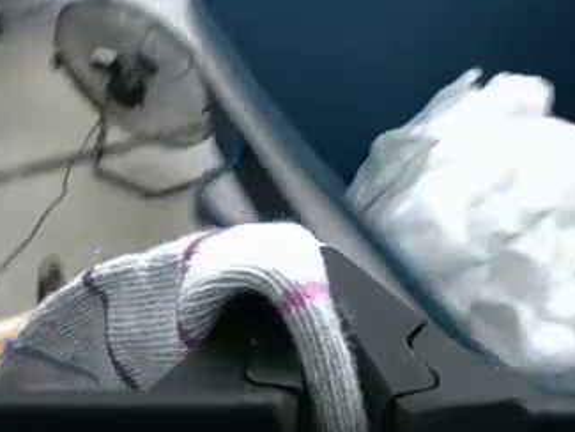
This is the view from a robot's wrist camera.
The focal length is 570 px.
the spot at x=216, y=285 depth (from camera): 7.6cm
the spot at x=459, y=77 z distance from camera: 45.2cm
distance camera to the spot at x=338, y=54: 40.2cm
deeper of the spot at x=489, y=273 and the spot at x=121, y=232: the spot at x=121, y=232
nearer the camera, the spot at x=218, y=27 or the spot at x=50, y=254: the spot at x=218, y=27
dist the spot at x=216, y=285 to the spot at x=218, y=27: 28.5cm
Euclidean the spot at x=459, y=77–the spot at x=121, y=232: 130.9cm
